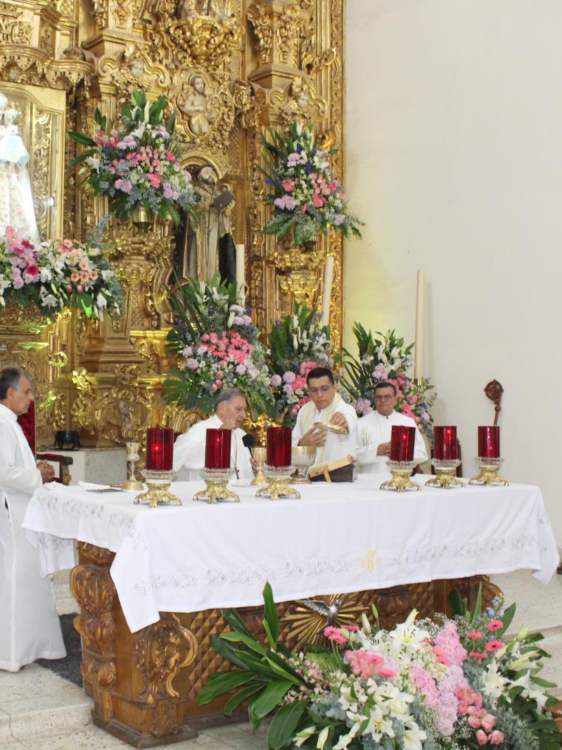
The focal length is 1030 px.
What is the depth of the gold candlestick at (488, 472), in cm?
583.2
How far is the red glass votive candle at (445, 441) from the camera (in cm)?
567.6
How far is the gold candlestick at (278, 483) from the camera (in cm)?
503.5
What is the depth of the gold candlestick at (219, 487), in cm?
482.8
